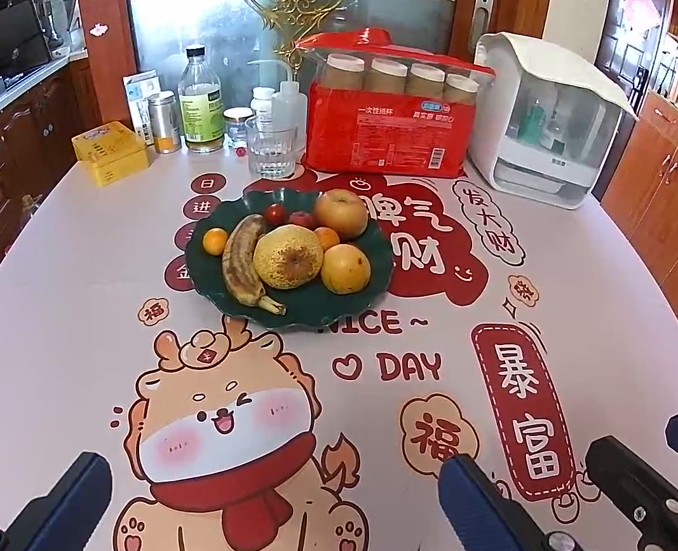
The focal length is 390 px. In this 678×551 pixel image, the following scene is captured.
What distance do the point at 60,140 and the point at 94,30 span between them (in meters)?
1.422

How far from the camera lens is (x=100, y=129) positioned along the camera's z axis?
2.086ft

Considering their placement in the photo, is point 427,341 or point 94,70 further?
point 94,70

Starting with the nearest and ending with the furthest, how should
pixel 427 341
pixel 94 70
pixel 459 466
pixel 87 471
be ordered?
1. pixel 87 471
2. pixel 459 466
3. pixel 427 341
4. pixel 94 70

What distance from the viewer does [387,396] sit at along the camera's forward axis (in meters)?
0.358

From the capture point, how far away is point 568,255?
591 millimetres

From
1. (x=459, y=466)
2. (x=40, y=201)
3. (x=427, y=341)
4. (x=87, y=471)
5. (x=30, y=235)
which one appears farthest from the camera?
(x=40, y=201)

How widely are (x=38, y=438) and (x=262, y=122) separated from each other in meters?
0.606

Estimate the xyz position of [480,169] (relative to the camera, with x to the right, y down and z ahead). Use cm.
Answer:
(27.4, -21.0, 70.2)

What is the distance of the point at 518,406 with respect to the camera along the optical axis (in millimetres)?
369

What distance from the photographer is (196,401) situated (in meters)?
0.324

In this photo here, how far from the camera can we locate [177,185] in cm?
57.7

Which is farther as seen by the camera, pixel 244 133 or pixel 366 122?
pixel 244 133

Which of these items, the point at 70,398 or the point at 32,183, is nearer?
the point at 70,398

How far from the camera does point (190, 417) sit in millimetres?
312

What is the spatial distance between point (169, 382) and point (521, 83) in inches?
26.06

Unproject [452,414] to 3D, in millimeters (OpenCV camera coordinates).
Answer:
(115, 129, 353)

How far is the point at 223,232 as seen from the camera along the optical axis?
0.446m

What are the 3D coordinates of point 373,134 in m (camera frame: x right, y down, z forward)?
(0.061, -0.223, 0.589)

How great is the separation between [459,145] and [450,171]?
5.4cm

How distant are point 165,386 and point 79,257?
252 millimetres

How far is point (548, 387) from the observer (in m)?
0.392

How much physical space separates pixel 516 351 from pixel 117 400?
434mm
